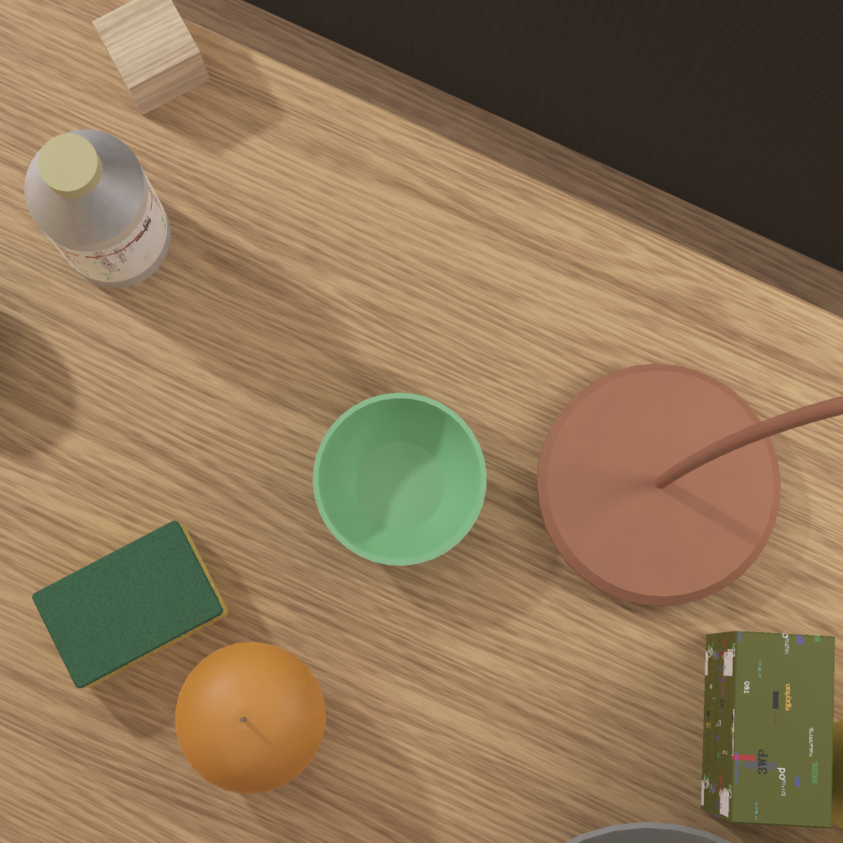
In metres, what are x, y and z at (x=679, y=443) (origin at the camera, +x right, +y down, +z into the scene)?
(0.146, 0.013, 0.931)

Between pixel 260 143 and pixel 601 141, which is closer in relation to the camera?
pixel 260 143

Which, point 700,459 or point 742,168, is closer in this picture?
point 700,459

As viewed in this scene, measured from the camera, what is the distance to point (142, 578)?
90.3cm

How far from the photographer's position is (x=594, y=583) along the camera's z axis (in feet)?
3.029

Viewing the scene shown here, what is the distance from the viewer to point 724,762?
858mm

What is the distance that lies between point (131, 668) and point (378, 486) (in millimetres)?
173

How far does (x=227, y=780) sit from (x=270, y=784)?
0.075ft

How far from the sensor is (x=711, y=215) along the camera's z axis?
186.8 centimetres

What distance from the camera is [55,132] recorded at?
0.974 metres

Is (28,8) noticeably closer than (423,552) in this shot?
No

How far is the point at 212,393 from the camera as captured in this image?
0.951m

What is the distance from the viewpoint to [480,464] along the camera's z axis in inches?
35.76

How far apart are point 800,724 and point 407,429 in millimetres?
270

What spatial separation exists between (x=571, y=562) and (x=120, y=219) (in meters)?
0.311

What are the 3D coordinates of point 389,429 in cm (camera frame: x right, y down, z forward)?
(-1.8, 0.5, 94.0)

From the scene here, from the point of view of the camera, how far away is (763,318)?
3.151ft
